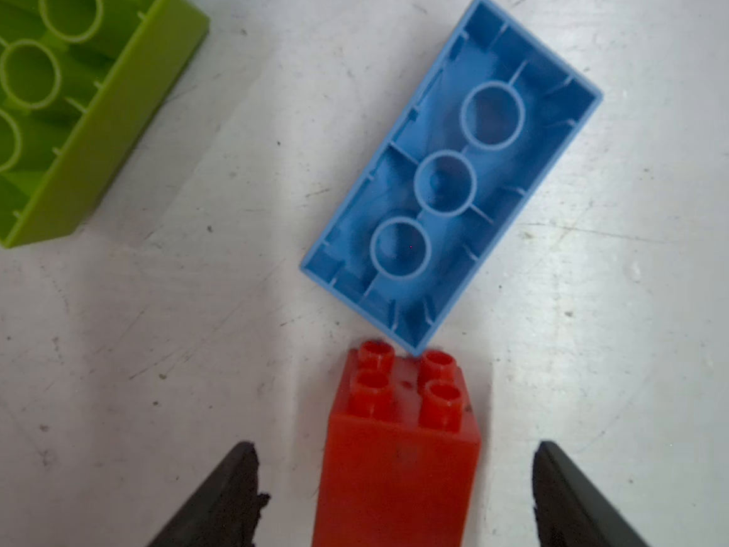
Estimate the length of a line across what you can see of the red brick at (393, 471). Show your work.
Actual span: about 3.2 cm
Edges: (322, 459), (473, 485)
Span in pixels = sqrt((473 - 322)^2 + (485 - 459)^2) = 153 px
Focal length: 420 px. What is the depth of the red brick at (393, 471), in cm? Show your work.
Distance from the camera = focal length * actual span / span in pixels = 420 * 3.2 / 153 = 8.8 cm
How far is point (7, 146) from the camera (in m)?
0.094
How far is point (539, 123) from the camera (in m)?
0.096
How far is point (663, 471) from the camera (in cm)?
11.9
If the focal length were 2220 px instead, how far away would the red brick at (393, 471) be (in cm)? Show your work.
Distance from the camera = focal length * actual span / span in pixels = 2220 * 3.2 / 153 = 46.4 cm
